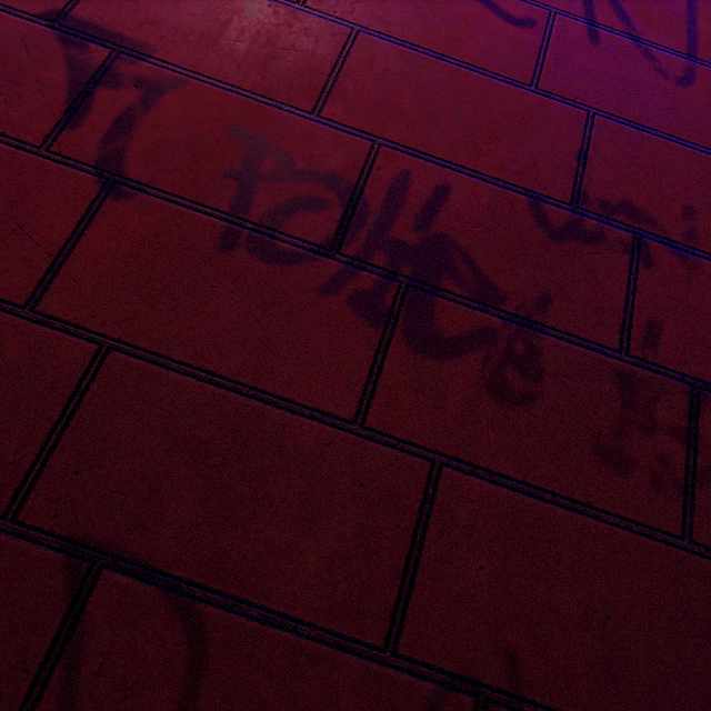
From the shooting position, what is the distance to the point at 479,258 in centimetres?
120

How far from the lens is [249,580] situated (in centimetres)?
89

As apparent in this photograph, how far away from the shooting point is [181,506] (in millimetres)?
923

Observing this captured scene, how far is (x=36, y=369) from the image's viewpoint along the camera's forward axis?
977 mm

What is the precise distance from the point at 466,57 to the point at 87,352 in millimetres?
1757

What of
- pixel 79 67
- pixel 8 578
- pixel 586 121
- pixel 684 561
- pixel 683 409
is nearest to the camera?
pixel 8 578

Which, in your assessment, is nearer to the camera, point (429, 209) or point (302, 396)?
point (302, 396)

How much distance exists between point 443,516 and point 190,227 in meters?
1.15

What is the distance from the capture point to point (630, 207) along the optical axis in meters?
1.32

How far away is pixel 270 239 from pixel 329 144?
0.43m

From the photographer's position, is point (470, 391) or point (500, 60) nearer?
point (470, 391)

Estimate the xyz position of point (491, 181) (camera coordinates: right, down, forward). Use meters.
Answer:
(0.49, -0.63, 1.29)

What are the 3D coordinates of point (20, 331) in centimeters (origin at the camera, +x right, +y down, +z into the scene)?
(-94, -7, 100)

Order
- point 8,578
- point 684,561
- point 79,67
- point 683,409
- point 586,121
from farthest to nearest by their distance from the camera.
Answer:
point 586,121 > point 79,67 > point 683,409 > point 684,561 > point 8,578

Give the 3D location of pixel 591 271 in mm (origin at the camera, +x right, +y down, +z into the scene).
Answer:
(816, -290, 1229)

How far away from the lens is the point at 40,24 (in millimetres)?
1284

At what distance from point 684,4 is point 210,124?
2251 millimetres

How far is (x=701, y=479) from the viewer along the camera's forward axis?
1.07 metres

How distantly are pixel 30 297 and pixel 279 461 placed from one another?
2.83ft

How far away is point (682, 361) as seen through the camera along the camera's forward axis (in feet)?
3.84

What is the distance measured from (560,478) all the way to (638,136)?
1.39 meters

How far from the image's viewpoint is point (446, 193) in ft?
4.12
